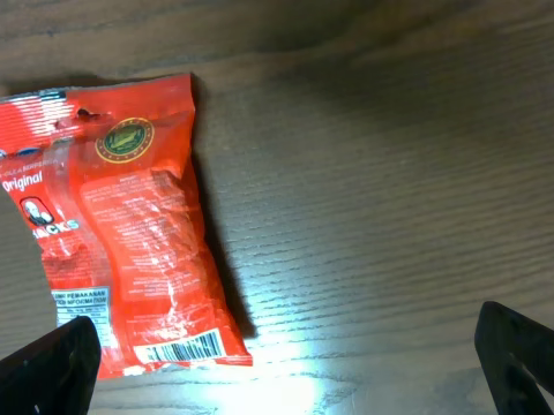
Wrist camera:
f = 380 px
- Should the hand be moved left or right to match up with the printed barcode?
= left
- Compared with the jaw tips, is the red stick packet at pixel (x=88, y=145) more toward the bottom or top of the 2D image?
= top
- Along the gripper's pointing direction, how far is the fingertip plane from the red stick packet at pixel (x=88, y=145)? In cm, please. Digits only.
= 10.6
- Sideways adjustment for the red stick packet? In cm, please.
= left by 9.4
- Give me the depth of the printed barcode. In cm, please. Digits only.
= 19.3
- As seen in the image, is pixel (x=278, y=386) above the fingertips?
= no
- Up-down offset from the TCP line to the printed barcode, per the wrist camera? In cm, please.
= down by 7.6
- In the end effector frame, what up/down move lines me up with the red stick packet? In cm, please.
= up by 2.2
